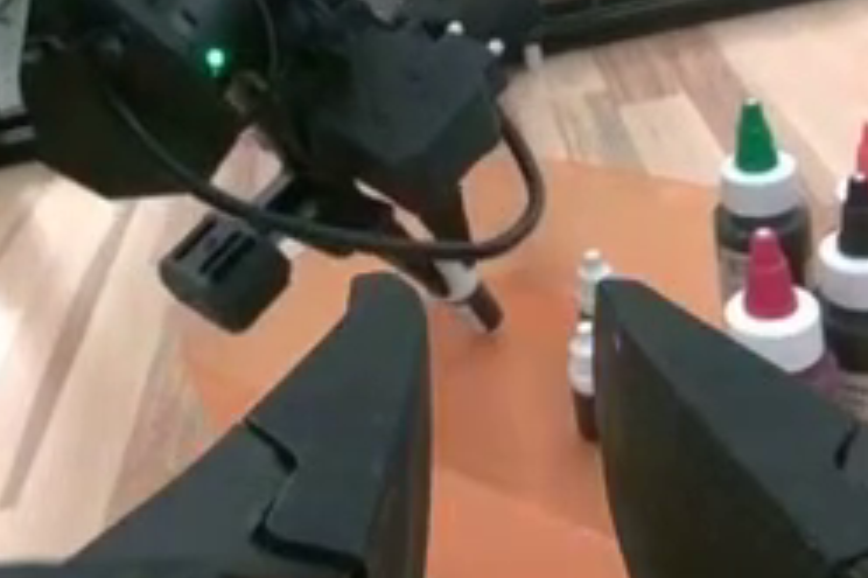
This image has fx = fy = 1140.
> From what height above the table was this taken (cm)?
29.8 centimeters
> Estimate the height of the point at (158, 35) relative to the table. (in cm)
20.9 centimeters
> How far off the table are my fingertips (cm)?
23.6 centimeters
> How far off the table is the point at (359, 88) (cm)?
15.5 centimeters
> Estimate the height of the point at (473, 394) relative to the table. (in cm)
0.0 centimeters
